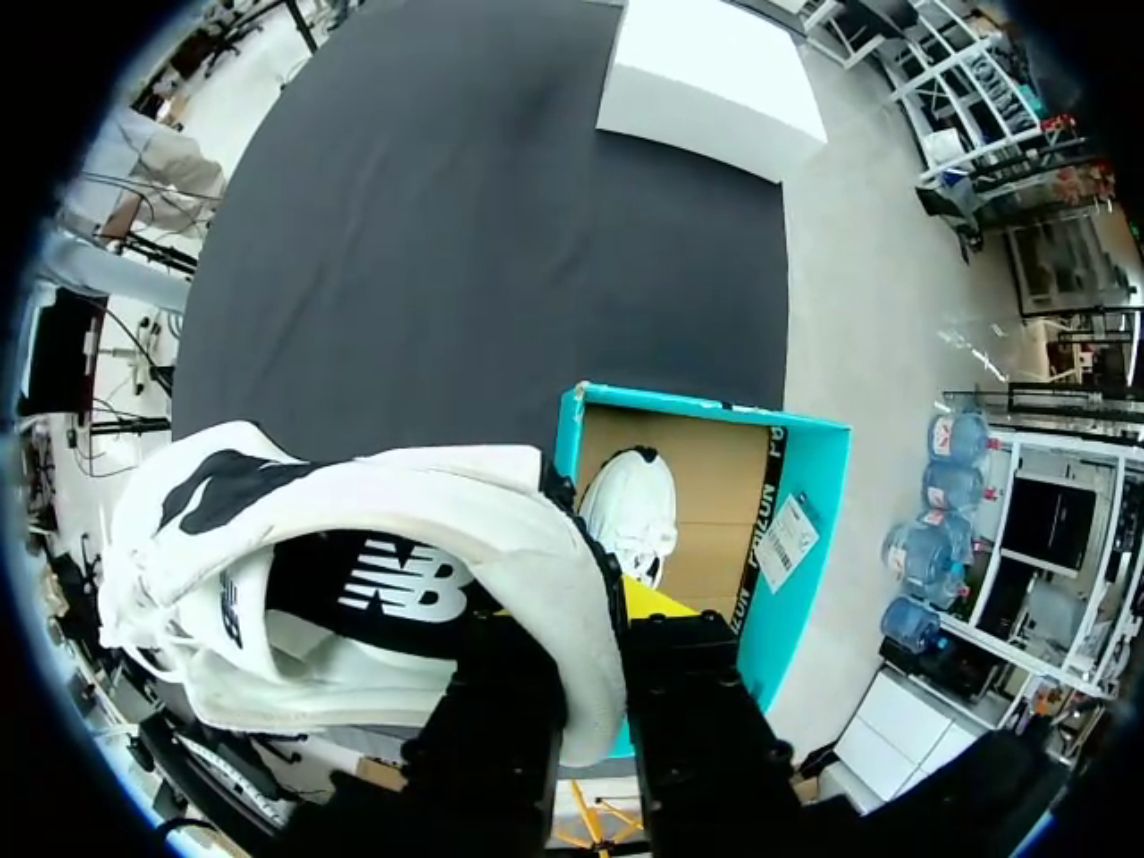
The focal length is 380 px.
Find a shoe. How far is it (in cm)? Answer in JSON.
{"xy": [630, 501], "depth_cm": 37.8}
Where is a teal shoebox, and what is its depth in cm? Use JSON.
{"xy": [753, 469], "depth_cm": 47.5}
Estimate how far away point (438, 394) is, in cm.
40.3
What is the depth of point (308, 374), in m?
0.366
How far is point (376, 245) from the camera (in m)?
0.369
